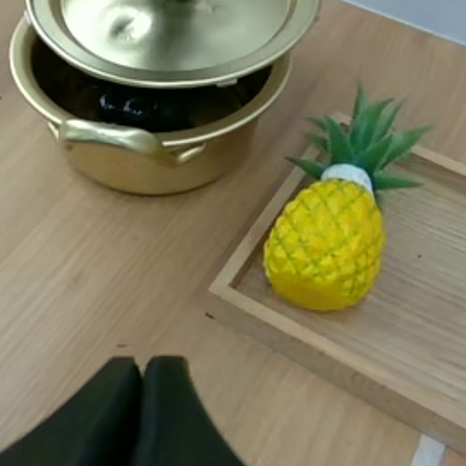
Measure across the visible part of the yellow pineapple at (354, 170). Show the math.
Real size ~ 12.2 cm
Edges: (294, 301), (387, 99)
Size in pixels = sqrt((387 - 294)**2 + (301 - 99)**2) = 222 px
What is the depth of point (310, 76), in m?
0.49
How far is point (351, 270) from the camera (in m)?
0.32
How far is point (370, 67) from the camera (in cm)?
50.0
